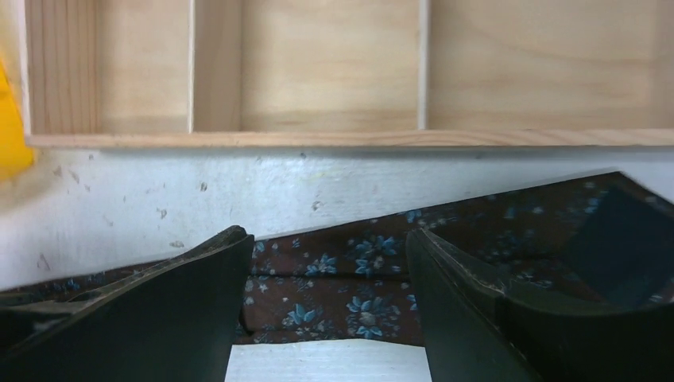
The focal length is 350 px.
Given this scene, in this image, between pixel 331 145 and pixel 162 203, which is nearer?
pixel 331 145

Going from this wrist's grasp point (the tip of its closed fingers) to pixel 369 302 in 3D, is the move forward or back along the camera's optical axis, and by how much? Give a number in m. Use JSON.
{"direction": "forward", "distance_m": 0.042}

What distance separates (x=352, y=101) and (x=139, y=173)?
0.156 meters

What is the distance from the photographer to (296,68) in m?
0.203

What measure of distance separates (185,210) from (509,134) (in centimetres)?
19.6

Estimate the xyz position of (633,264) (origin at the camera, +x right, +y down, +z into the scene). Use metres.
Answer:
(0.145, 0.036, 0.165)

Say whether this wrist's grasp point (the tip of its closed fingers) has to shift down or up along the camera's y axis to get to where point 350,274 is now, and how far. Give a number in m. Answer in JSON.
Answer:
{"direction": "down", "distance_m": 0.031}

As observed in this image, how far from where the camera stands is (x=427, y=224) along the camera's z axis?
19.0 cm

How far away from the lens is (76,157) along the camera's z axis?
24.9 cm

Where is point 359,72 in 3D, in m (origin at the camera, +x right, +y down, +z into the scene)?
(0.014, -0.067, 0.195)

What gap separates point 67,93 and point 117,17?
0.062 m

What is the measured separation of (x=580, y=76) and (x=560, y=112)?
0.76 inches

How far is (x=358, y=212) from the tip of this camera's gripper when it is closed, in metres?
0.056

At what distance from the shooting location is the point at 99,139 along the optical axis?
0.602ft

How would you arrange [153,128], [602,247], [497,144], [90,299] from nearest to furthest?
[90,299] → [497,144] → [602,247] → [153,128]

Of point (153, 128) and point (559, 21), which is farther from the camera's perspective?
point (153, 128)

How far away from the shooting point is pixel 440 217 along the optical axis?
0.187 m

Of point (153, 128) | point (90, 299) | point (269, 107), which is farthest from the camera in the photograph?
point (153, 128)

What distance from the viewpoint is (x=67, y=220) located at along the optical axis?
25.4 centimetres

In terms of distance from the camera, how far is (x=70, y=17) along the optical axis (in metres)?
0.213

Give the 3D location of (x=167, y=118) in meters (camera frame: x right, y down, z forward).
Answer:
(-0.110, -0.047, 0.226)

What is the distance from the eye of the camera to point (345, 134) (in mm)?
152

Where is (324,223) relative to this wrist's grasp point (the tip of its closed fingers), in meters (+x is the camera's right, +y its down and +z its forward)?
(-0.003, 0.001, 0.059)

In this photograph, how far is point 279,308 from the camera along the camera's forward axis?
0.205 metres

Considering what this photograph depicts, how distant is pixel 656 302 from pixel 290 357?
0.198m

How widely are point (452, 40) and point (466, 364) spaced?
0.523ft

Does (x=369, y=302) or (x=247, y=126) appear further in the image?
(x=247, y=126)
